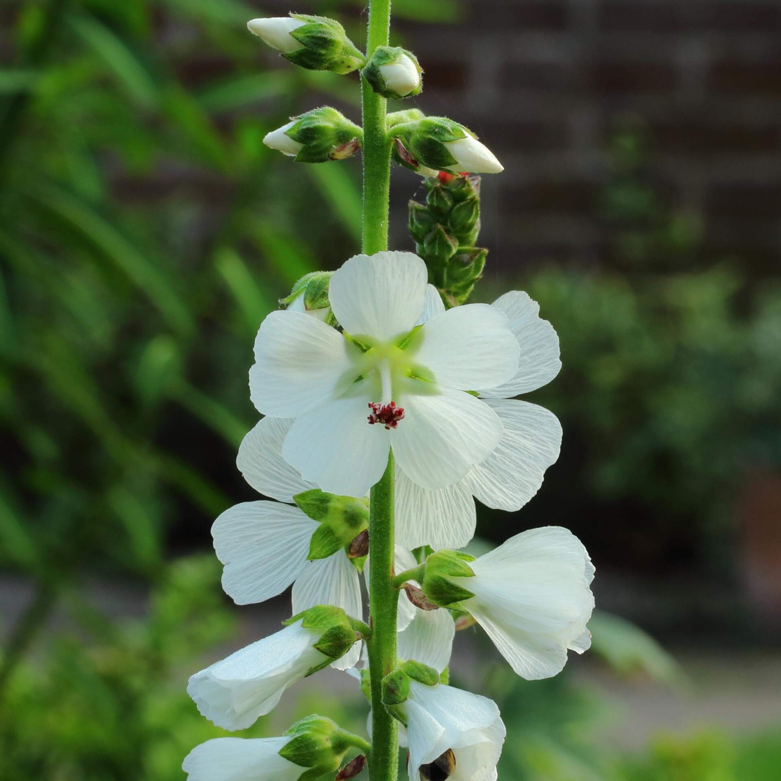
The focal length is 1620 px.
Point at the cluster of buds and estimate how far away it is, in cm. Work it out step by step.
Location: (450, 234)
Endpoints: (445, 173), (454, 305)
Span in the image = √((454 - 445)² + (305 - 173)²) = 132 px
True span ≈ 1.4 cm
Distance = focal length · true span / span in the image = 1620 · 1.4 / 132 = 17.2 cm
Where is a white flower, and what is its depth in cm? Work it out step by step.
Location: (383, 379)
Endpoints: (250, 386), (517, 369)
Span in the image = √((517 - 250)² + (386 - 369)²) = 268 px
True span ≈ 2.7 cm
Distance = focal length · true span / span in the image = 1620 · 2.7 / 268 = 16.3 cm
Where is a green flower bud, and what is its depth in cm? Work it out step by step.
Location: (311, 41)
Endpoints: (248, 22), (365, 60)
Span in the image = √((365 - 248)² + (60 - 22)²) = 123 px
True span ≈ 1.3 cm
Distance = focal length · true span / span in the image = 1620 · 1.3 / 123 = 17.1 cm
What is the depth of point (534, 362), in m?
0.169
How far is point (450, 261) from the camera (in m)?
0.177
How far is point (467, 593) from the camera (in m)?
0.167
